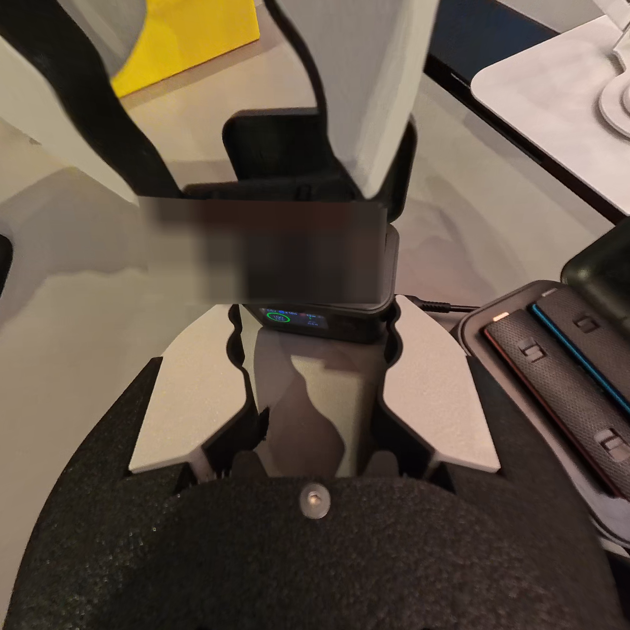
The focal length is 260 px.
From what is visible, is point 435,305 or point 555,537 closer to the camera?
point 555,537

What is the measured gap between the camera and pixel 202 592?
39 mm

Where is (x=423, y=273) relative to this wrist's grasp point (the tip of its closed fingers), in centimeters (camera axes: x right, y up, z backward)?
(6.7, 1.7, -1.9)

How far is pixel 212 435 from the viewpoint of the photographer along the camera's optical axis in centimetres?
6.4

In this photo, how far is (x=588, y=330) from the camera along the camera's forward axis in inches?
3.39

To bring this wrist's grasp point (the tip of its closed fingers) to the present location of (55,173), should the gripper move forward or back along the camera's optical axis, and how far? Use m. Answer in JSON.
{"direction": "forward", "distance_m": 0.117}

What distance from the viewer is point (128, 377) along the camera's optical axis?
0.540ft

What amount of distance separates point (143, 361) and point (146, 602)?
0.155 metres

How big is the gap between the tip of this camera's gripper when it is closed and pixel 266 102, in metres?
0.231

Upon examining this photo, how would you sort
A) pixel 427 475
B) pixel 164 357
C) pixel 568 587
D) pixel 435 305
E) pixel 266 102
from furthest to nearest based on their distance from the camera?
pixel 266 102 → pixel 435 305 → pixel 164 357 → pixel 427 475 → pixel 568 587

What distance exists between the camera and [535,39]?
0.755 ft

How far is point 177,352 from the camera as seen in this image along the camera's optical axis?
90 millimetres

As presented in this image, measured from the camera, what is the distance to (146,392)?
2.97 inches

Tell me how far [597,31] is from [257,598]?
40.4 cm

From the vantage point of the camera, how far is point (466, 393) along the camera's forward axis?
75 mm

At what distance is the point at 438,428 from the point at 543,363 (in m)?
0.047

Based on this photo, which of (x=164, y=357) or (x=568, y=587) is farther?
(x=164, y=357)

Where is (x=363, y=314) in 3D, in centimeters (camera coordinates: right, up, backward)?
(2.0, 0.0, -11.0)

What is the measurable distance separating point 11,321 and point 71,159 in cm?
21.8

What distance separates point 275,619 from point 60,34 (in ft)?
0.348

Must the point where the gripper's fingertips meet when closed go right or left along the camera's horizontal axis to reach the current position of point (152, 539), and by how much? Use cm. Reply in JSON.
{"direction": "left", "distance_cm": 2.8}

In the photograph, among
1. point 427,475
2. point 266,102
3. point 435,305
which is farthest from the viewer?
point 266,102

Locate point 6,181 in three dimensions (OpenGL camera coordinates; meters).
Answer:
(-0.312, 0.135, -0.267)

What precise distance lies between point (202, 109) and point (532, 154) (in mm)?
293

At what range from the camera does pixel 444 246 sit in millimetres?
168

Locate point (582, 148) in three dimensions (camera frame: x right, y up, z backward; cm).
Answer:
(17.8, 11.1, -17.6)

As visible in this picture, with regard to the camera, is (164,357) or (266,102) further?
(266,102)
